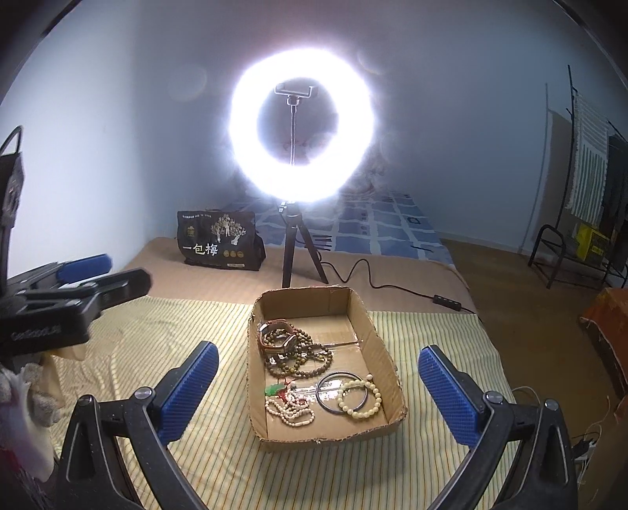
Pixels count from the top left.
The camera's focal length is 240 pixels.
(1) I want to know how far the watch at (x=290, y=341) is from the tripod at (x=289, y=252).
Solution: 19.1 cm
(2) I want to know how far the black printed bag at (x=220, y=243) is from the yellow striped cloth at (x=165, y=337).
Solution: 27.7 cm
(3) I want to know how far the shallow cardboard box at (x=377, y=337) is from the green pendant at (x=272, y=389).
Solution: 16.5 cm
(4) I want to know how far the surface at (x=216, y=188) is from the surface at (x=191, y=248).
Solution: 60.6 cm
